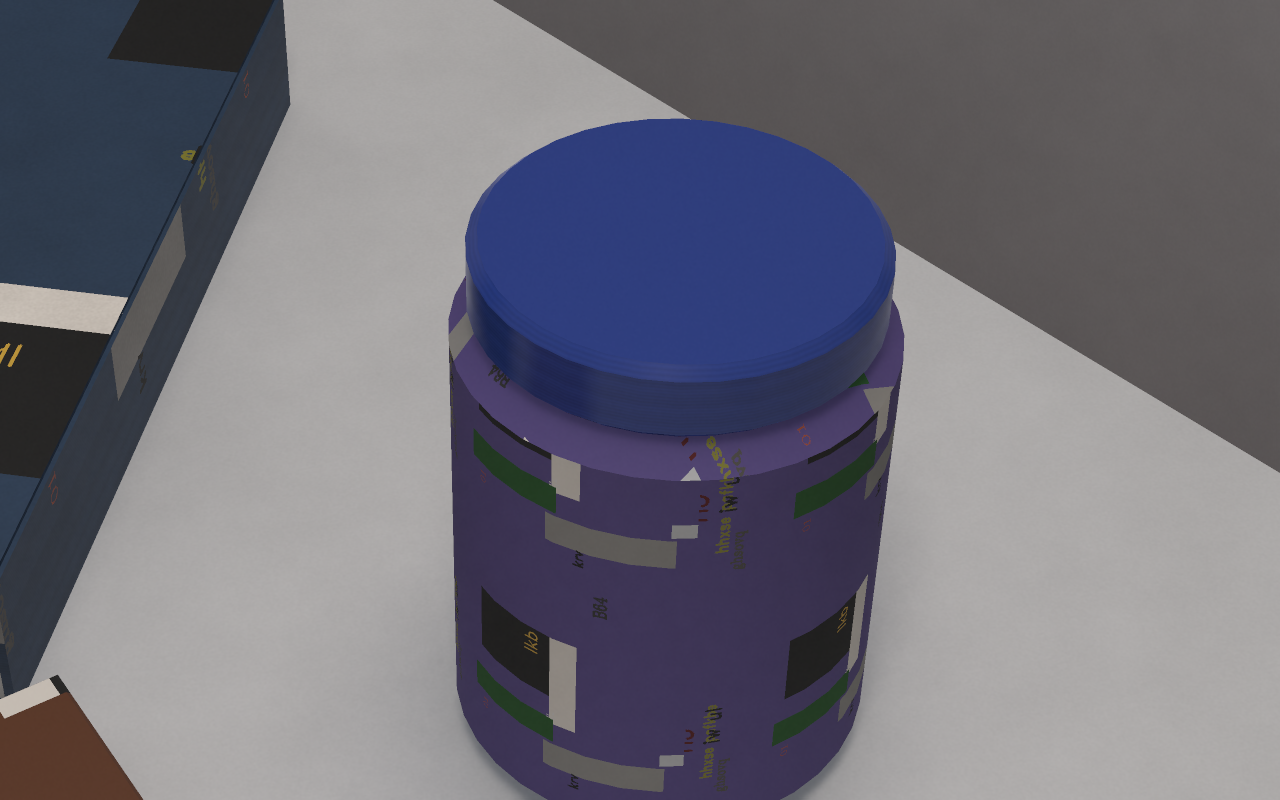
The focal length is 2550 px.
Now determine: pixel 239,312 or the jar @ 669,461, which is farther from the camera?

pixel 239,312

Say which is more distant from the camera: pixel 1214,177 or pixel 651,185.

pixel 1214,177

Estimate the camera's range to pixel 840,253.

423 millimeters

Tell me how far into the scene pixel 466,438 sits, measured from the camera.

433 millimeters

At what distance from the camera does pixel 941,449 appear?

555 millimeters

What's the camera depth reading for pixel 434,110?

648 millimeters

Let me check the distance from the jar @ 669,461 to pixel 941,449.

158 millimeters

